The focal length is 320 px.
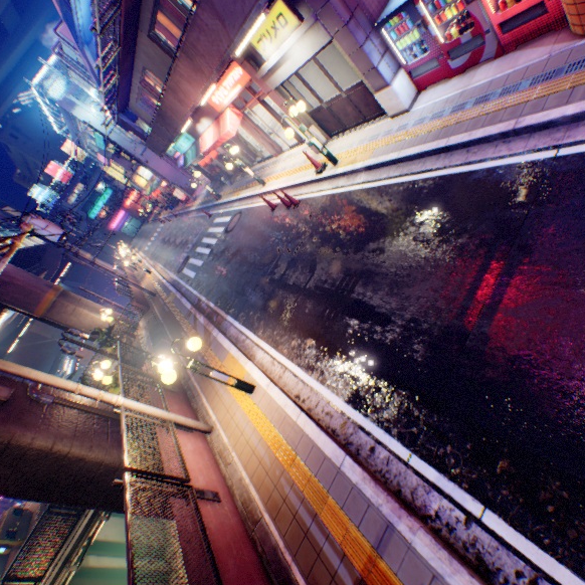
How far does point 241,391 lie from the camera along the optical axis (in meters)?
8.02

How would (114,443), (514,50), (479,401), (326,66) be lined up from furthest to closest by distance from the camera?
(326,66), (114,443), (514,50), (479,401)

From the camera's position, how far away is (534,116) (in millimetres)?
5345

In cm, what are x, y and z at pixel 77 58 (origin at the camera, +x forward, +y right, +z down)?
(2198, -1454, -1587)

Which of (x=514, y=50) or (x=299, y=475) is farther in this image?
(x=514, y=50)

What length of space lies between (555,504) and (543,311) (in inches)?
84.0

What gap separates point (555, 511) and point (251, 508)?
4.59 m

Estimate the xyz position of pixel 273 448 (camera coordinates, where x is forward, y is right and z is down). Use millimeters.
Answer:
(6164, -349, 2966)

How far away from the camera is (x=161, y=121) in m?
16.0

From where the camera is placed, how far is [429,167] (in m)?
7.11

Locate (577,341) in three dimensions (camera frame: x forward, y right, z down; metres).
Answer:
(3.60, 3.26, 0.55)

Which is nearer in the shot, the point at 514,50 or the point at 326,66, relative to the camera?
the point at 514,50

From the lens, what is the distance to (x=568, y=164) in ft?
15.4

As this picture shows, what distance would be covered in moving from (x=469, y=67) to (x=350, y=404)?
7.99 m

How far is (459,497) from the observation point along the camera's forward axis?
3745mm

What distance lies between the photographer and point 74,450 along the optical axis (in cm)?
776

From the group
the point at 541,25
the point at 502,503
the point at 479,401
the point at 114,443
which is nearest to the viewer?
the point at 502,503

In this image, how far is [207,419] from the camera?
336 inches

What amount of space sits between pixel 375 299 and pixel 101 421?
8.34 metres

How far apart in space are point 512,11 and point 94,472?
13393mm

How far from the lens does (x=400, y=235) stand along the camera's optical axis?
674 centimetres

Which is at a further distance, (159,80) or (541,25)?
(159,80)

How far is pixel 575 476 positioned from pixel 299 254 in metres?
7.75
